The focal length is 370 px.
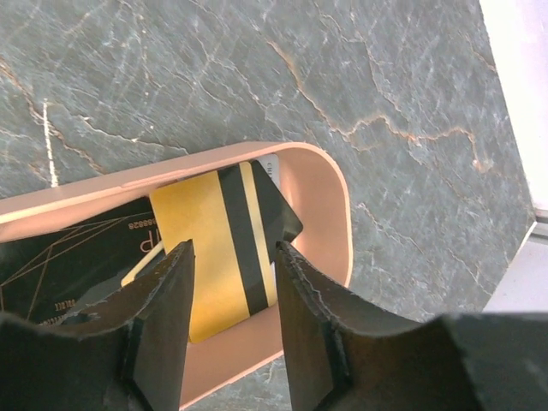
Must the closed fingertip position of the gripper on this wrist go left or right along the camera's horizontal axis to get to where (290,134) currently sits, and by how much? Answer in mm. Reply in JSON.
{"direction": "right", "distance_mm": 26}

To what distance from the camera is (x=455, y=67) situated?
300 mm

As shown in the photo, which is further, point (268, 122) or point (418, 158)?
point (418, 158)

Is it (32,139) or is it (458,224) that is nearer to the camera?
(32,139)

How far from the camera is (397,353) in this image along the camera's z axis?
0.045 meters

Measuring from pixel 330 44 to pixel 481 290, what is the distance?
303 mm

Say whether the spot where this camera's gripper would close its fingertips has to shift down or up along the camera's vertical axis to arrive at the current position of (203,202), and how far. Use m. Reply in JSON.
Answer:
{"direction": "up", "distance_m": 0.019}

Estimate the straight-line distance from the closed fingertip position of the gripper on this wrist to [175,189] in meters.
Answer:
0.035

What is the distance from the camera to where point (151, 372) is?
0.239 ft

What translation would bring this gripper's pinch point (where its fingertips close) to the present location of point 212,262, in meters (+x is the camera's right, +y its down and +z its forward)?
(-0.011, 0.008, 0.014)

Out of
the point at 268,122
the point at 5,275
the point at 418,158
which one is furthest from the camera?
the point at 418,158

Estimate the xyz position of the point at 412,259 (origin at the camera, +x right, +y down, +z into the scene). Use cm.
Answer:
(11.1, 4.4, 31.1)

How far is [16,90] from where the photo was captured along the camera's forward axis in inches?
5.29

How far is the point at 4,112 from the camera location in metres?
0.133

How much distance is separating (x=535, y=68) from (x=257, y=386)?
0.351m

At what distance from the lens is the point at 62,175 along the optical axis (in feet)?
0.489

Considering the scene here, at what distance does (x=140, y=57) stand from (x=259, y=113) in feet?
0.223

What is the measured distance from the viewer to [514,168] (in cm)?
38.6

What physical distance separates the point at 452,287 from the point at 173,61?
31.6cm

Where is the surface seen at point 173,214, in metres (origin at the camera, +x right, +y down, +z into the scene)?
(-0.042, 0.004, 0.151)

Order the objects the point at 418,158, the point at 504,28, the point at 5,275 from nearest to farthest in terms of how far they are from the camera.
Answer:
the point at 5,275 → the point at 418,158 → the point at 504,28

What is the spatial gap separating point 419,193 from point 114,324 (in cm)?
27.6

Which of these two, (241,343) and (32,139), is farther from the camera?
(241,343)

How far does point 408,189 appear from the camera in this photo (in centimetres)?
29.1

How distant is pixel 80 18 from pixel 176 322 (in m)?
0.128

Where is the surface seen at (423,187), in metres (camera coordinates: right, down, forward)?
(0.116, -0.014, 0.303)

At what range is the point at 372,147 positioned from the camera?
0.259m
